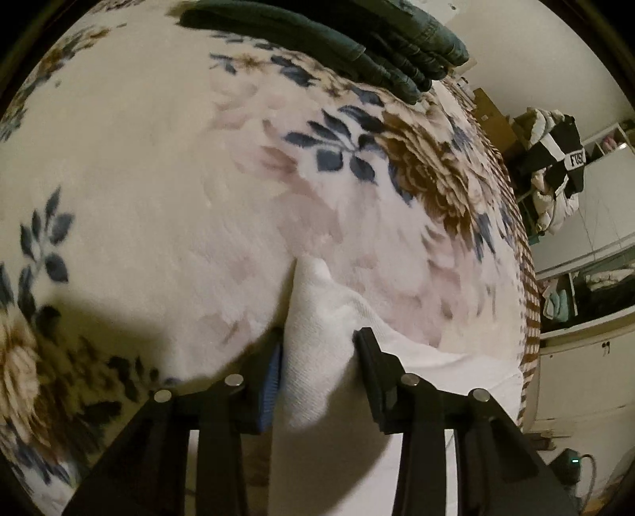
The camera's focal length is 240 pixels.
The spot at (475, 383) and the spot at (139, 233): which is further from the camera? the spot at (475, 383)
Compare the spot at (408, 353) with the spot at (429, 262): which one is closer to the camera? the spot at (408, 353)
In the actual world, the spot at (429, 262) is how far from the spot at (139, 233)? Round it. ~18 cm
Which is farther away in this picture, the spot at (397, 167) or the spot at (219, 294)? the spot at (397, 167)
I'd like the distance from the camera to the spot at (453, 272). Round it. ~18 cm
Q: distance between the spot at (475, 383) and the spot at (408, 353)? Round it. ~10 cm
